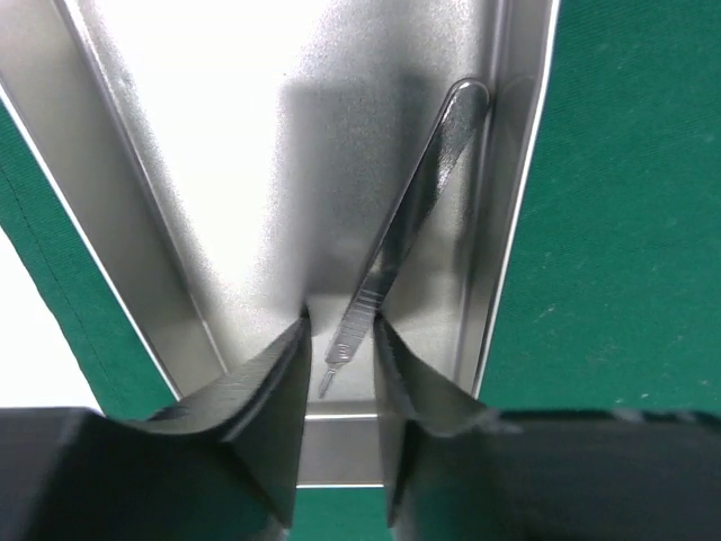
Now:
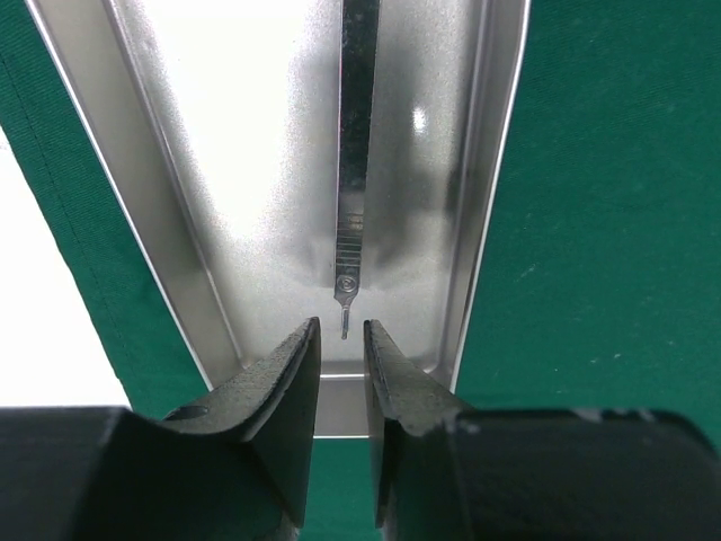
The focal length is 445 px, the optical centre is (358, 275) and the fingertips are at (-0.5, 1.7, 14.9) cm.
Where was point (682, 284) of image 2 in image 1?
[718, 323]
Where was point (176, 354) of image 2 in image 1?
[166, 396]
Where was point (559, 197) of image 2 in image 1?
[582, 235]
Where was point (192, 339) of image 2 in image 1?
[176, 385]
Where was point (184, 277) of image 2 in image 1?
[173, 328]
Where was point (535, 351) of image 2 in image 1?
[555, 391]
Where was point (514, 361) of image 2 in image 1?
[532, 402]
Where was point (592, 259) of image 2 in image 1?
[617, 299]
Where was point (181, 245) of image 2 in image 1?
[171, 293]
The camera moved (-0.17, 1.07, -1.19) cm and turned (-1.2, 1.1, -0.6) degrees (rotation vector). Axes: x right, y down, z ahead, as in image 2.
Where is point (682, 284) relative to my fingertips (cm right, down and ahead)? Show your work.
Same point in image 1: (718, 323)
Lens distortion: small
Corrected for the turn = (718, 323) rotated by (1.2, -1.1, 0.6) degrees = (703, 317)
Parallax in y = 317 - 284 = 33 px
Pixels from centre = 317 - 275 = 42 px
Depth = (focal length · move down - pixels from centre · move ahead) / parallax = (445 · 1.07 - 42 · (-1.19)) / 33 = (476.15 - (-49.98)) / 33 = 526.13 / 33 = 15.9 cm
Right of the camera ≈ 11.8 cm
Down from the camera ≈ 0.3 cm
From the fingertips = (right, down, depth) - fingertips = (11.8, 0.3, 15.9) - (-0.5, 1.7, 14.9) = (12.3, -1.4, 1.0) cm
Between the fingers? no
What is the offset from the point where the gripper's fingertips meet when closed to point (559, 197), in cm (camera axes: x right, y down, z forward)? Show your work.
Same point in image 1: (582, 235)
Lens distortion: small
Corrected for the turn = (582, 235) rotated by (1.2, -1.1, 0.6) degrees = (572, 228)
Parallax in y = 228 - 197 = 31 px
Pixels from centre = 228 - 275 = -47 px
Depth = (focal length · move down - pixels from centre · move ahead) / parallax = (445 · 1.07 - (-47) · (-1.19)) / 31 = (476.15 - 55.93) / 31 = 420.22 / 31 = 13.6 cm
Right of the camera = (x - centre x) · depth / focal length = (559 - 358) · 13.6 / 445 = 6.1 cm
Down from the camera = (y - centre y) · depth / focal length = (197 - 275) · 13.6 / 445 = -2.4 cm
From the fingertips = (right, down, depth) - fingertips = (6.1, -2.4, 13.6) - (-0.5, 1.7, 14.9) = (6.6, -4.1, -1.3) cm
Between the fingers? no
